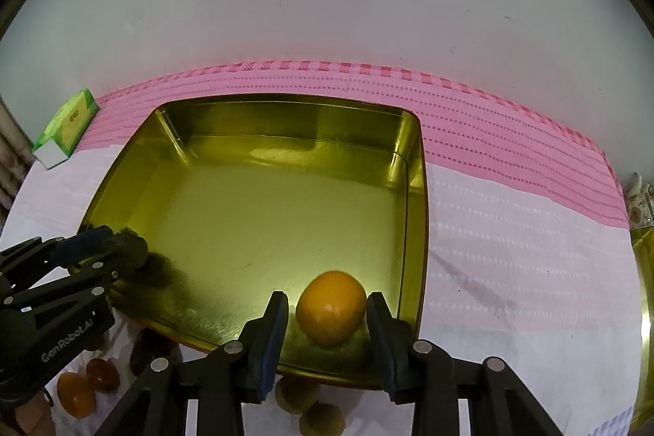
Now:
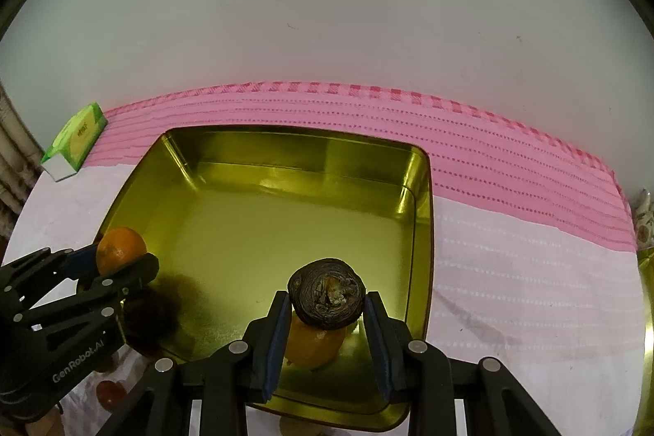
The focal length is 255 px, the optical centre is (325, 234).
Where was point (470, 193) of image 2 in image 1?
[461, 161]
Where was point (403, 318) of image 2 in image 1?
[400, 279]
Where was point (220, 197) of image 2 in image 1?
[212, 168]
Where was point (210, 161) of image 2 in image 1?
[202, 135]
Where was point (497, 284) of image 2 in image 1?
[493, 248]
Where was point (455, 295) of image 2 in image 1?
[451, 257]
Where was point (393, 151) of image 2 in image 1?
[383, 116]
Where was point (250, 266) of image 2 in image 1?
[242, 231]
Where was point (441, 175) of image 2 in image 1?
[432, 144]
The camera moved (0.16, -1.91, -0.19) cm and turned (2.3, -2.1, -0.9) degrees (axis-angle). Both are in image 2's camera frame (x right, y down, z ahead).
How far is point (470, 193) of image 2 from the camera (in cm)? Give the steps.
Same point in image 1: (461, 161)
Lens distortion: too large to triangulate
Depth by eye ≈ 20.3 cm
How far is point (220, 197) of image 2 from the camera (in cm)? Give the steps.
Same point in image 1: (212, 168)
Lens distortion: too large to triangulate
Depth by eye ≈ 21.1 cm
